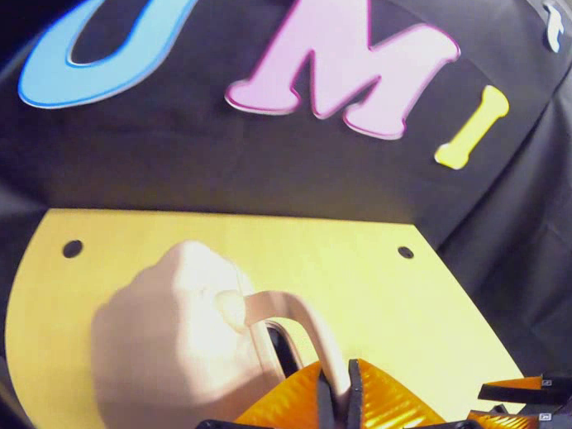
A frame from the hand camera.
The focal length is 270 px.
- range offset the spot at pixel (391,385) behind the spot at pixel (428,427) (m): 0.037
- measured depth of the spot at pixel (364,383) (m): 0.088
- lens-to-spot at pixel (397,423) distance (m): 0.055
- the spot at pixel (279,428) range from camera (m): 0.060
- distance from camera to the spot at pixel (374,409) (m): 0.067
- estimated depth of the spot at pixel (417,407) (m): 0.062
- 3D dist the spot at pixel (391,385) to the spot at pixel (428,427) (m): 0.038
